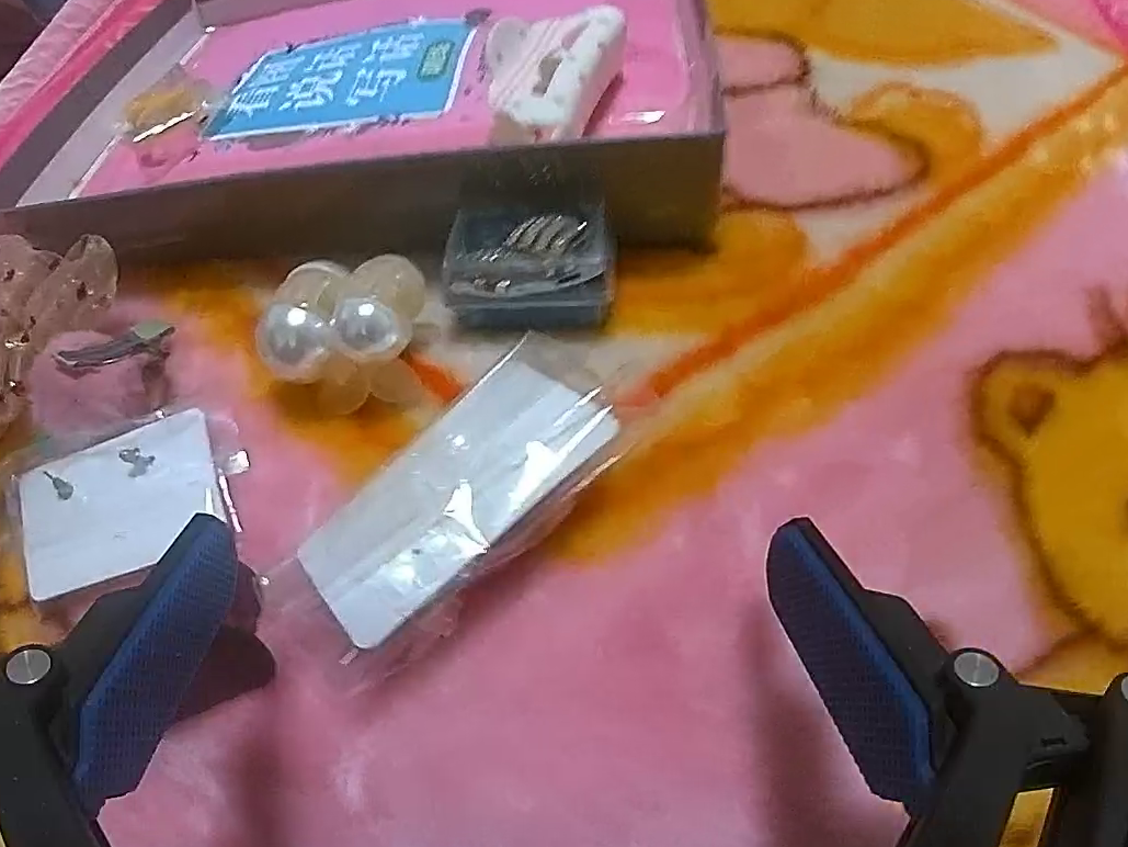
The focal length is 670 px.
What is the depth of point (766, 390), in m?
0.158
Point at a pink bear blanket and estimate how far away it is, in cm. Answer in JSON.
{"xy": [728, 772], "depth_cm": 10.9}
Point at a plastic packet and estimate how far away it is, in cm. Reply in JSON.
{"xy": [462, 509], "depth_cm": 13.2}
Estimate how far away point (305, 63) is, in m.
0.306
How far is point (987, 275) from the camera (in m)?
0.167
